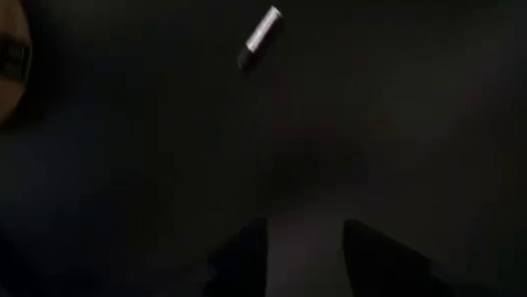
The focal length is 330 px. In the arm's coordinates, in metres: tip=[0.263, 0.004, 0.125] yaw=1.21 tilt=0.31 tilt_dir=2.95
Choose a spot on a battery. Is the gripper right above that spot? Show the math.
Battery: at (270, 20)
Going straight down, the gripper lands at: (298, 194)
Gap right in the image ≈ -0.020 m
Gap up in the image ≈ 0.121 m
Image right, in the arm's axes = (cos(yaw), sin(yaw)) = (cos(1.21), sin(1.21)) = (0.353, 0.936)
Image up, in the arm's axes = (-sin(yaw), cos(yaw)) = (-0.936, 0.353)
Move = gap right · image right + gap up · image up = -0.020 · (0.353, 0.936) + 0.121 · (-0.936, 0.353) = (-0.120, 0.024) m
Goal = tip + move = (0.263, 0.004) + (-0.120, 0.024) = (0.143, 0.028) m
Distance to move = √((-0.120)² + 0.024²) = 0.122 m
Lined up (within 0.02 m)? 0.122 ≥ 0.02, so no
